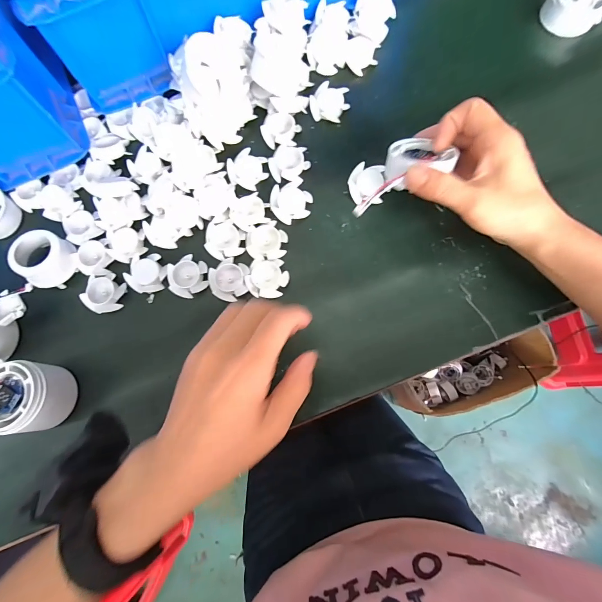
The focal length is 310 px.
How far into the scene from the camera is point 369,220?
0.318 metres

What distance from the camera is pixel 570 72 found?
37.2 centimetres

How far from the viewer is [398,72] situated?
0.363 m

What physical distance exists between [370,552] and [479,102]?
0.394 m

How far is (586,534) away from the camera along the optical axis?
0.883 metres

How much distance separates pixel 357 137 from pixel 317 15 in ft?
0.448

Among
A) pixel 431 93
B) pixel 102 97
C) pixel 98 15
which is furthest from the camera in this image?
pixel 431 93

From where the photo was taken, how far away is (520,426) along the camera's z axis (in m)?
0.948

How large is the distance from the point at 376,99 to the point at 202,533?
1122mm

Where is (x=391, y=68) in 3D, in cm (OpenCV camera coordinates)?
(9.8, -25.6, 36.1)

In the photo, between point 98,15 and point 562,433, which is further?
point 562,433

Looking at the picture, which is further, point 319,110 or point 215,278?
point 319,110

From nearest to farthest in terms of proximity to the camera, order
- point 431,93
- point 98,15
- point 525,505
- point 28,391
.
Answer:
point 28,391, point 98,15, point 431,93, point 525,505

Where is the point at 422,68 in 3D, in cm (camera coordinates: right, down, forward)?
(13.5, -26.0, 37.0)

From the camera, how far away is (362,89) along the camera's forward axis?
35.6 cm

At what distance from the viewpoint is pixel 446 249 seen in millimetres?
307

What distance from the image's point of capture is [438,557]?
0.231m

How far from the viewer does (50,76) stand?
0.318m

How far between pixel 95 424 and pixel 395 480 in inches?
15.08

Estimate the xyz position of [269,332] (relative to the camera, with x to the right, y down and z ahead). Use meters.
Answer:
(-0.020, 0.020, 0.183)

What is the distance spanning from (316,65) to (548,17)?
25.0 cm

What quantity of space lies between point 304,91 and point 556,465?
1.190m

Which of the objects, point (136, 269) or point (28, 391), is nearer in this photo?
point (28, 391)
